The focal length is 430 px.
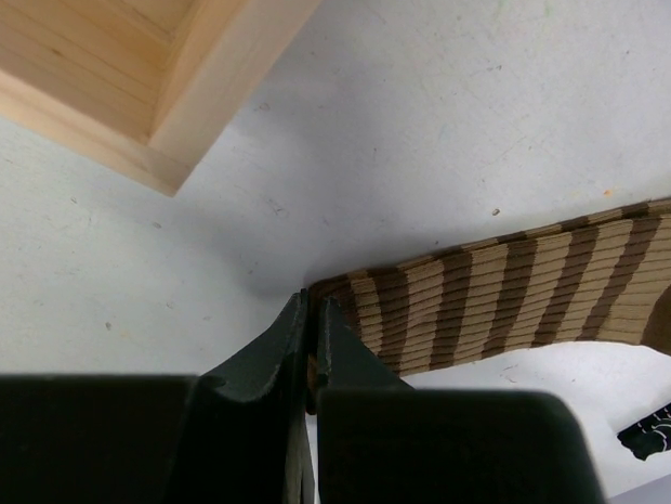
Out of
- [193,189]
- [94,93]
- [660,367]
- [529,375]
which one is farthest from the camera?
[660,367]

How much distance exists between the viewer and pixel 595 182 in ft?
0.48

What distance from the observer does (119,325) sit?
0.15 meters

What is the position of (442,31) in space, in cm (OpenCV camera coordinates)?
(2.6, -5.3, 10.2)

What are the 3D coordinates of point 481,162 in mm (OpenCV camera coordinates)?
(45, -28, 132)

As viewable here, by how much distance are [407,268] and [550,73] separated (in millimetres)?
75

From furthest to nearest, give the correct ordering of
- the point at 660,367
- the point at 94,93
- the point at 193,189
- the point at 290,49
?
the point at 660,367 > the point at 193,189 > the point at 290,49 > the point at 94,93

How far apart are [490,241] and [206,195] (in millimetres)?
102

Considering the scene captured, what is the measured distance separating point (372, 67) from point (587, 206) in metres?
0.10

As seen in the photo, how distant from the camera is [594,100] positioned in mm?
124

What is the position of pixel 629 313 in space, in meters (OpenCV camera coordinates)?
(0.139, 0.029, 0.198)

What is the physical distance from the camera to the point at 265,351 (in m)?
0.09

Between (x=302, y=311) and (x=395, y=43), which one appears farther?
(x=302, y=311)

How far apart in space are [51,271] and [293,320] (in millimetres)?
79

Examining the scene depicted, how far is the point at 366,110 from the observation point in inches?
4.43

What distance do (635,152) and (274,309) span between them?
0.14 metres

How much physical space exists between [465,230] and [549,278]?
0.05 meters

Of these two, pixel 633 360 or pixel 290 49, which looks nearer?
pixel 290 49

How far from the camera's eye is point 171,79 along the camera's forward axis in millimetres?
63

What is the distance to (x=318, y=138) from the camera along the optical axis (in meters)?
0.12

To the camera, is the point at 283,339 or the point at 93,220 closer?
the point at 283,339

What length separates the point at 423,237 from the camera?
0.15m

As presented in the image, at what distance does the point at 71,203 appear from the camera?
11.5cm
